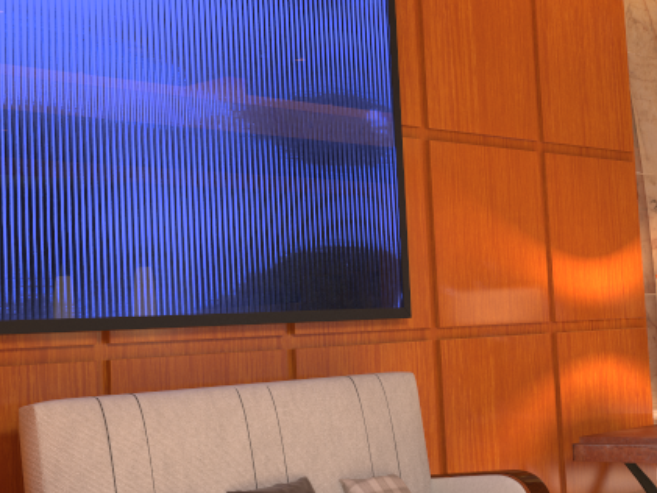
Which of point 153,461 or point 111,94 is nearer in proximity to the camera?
point 153,461

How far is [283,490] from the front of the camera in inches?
169

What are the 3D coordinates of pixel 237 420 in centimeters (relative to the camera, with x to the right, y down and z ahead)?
(-28, 54, 433)

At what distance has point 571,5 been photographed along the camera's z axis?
636 cm

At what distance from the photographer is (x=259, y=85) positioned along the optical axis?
4.81m

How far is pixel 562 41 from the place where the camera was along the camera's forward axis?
628cm

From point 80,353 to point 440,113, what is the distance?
1.99m

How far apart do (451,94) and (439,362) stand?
110 cm

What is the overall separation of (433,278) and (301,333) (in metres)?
0.79

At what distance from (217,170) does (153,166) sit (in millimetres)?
270

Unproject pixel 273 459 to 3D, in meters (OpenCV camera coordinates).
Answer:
(-0.17, 0.66, 4.39)

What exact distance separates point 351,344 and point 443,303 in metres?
0.54

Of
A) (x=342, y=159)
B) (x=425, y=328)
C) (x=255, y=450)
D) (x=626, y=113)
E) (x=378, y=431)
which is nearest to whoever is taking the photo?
(x=255, y=450)

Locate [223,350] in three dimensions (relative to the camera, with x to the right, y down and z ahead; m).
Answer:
(-0.35, 0.35, 4.70)

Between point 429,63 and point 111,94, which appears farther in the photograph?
point 429,63

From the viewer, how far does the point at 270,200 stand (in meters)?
4.81

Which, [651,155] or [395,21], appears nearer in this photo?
[395,21]

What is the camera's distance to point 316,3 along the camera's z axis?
5.05 meters

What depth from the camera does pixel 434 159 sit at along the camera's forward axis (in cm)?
555

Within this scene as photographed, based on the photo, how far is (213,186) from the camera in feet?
15.2

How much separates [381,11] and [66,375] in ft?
6.42

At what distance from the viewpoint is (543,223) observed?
6.10 meters

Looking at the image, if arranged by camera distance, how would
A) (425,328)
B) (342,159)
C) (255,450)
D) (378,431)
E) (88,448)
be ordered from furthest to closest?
(425,328)
(342,159)
(378,431)
(255,450)
(88,448)
